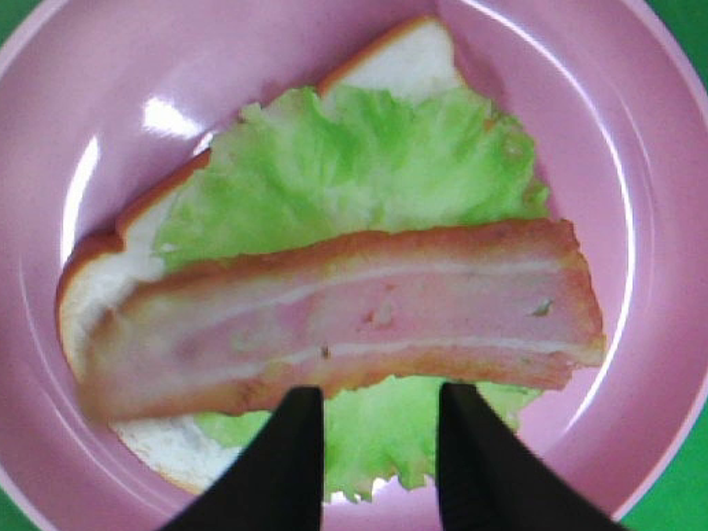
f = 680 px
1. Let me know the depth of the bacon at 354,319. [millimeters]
177
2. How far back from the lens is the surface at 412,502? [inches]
8.8
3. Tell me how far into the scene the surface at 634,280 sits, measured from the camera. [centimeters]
20.4
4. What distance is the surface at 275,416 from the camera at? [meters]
0.104
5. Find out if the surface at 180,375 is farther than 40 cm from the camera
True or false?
False.
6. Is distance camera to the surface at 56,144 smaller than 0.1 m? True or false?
False.
